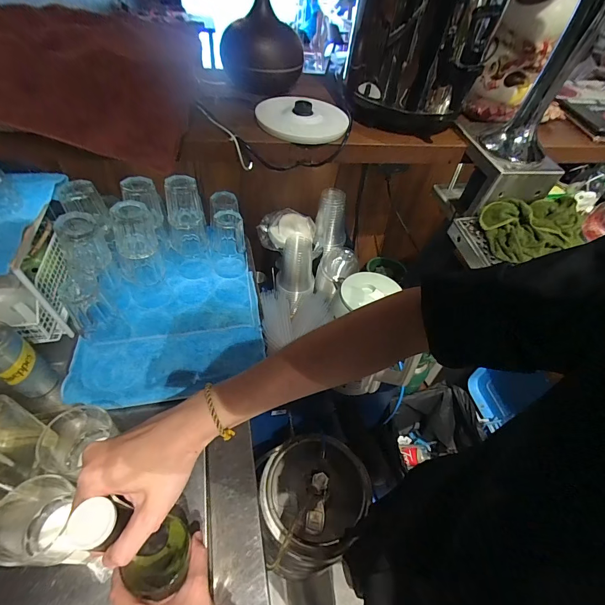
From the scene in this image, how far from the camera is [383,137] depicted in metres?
0.603

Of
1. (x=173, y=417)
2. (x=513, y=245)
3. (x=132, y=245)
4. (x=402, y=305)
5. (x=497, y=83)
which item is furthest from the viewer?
(x=497, y=83)

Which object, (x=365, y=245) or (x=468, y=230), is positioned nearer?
(x=468, y=230)

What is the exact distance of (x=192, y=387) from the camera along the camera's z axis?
1.929 feet

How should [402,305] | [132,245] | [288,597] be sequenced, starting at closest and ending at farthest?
[402,305] → [132,245] → [288,597]

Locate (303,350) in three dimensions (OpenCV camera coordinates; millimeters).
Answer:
(1, 43, 304)

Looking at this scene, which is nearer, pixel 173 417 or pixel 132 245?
pixel 173 417

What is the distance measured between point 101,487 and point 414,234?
983 millimetres

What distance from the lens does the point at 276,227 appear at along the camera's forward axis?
863mm

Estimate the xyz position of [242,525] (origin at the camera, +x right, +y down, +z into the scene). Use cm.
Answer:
(-8.6, 31.7, 47.6)

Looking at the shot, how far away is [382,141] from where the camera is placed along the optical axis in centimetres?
59.6

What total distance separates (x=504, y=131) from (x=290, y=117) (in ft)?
1.234

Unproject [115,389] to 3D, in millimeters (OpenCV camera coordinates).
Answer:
(-324, 152, 582)

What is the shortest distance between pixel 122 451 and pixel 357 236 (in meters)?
0.885

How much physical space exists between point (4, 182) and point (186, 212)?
290 millimetres

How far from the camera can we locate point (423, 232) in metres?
1.013

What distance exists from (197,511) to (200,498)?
0.052 feet

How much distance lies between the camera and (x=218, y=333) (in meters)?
0.683

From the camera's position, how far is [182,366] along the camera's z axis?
62.9cm

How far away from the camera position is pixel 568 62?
1.640 ft

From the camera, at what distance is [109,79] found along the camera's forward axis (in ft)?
1.429

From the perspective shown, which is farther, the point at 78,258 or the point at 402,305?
the point at 78,258

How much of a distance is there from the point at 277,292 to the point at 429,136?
42.7 centimetres
